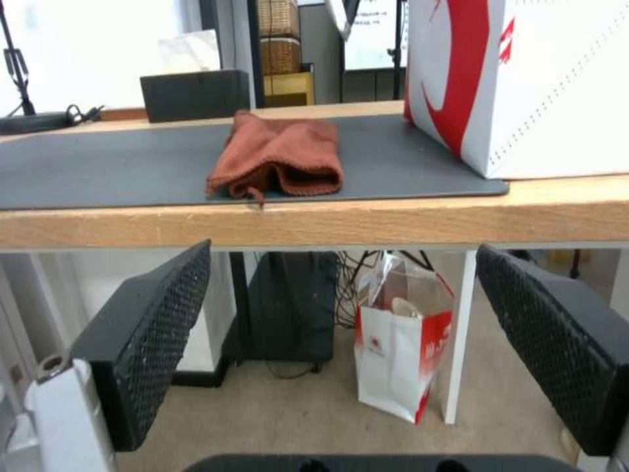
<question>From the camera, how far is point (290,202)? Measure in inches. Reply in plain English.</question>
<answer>The depth at point (290,202) is 9.5 inches.</answer>
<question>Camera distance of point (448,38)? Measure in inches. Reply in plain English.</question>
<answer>The camera sees point (448,38) at a depth of 11.9 inches.</answer>
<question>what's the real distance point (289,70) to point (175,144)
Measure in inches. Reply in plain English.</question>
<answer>distance from point (289,70) to point (175,144) is roughly 75.1 inches</answer>
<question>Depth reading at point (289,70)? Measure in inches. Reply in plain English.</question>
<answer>Point (289,70) appears at a camera distance of 86.9 inches.</answer>
